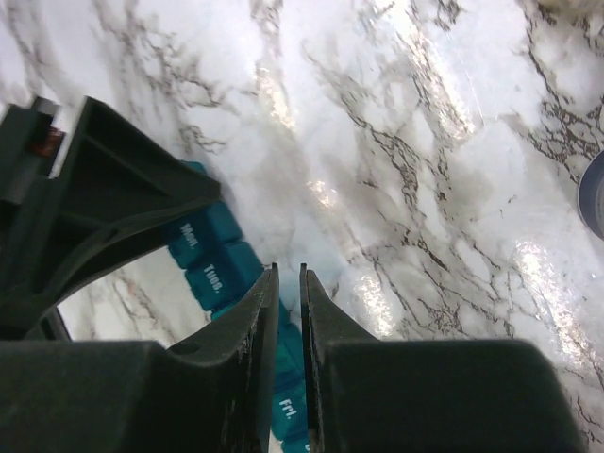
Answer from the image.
What's the camera's distance to the point at x=167, y=125?
A. 0.239 m
B. 0.115 m
A. 0.239 m
What's the camera's distance to the point at x=373, y=311?
A. 0.205 m
B. 0.125 m
C. 0.336 m
D. 0.553 m
A. 0.205 m
What's the camera's distance to the point at x=207, y=70?
A. 0.222 m
B. 0.406 m
A. 0.222 m
What's the camera's distance to the point at x=203, y=38?
A. 0.219 m
B. 1.046 m
C. 2.285 m
D. 0.479 m
A. 0.219 m
What's the camera's distance to the point at x=247, y=248?
A. 0.068 m
B. 0.220 m
C. 0.122 m
D. 0.396 m
B. 0.220 m
What's the camera's distance to the point at x=108, y=429?
0.030 m.
